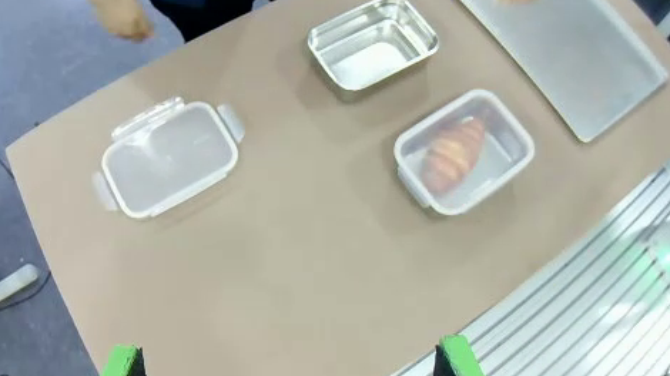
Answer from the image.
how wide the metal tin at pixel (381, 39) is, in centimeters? 12.1 cm, roughly.
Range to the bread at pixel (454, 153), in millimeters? Roughly 715 mm.
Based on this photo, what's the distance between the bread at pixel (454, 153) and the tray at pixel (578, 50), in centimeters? 36.6 cm
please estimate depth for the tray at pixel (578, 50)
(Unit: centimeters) Close to 80.8 cm.
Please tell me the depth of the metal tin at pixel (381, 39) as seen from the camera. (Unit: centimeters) I'd estimate 81.3 cm.
